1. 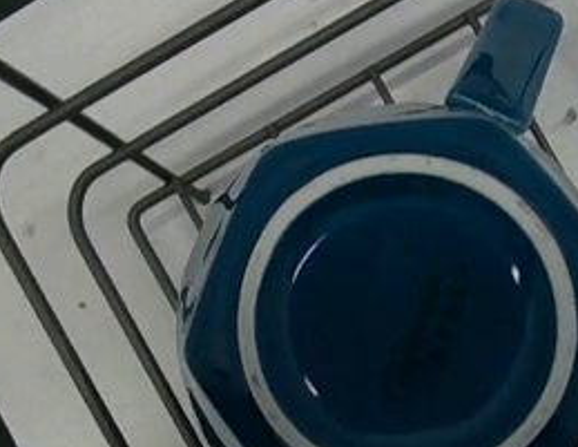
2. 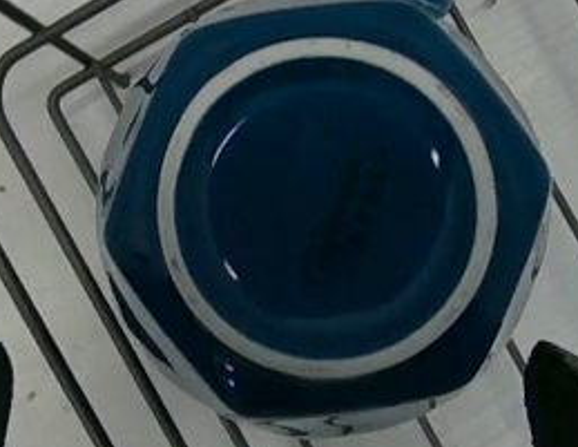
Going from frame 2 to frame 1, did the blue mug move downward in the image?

yes

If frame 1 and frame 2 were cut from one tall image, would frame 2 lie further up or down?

down

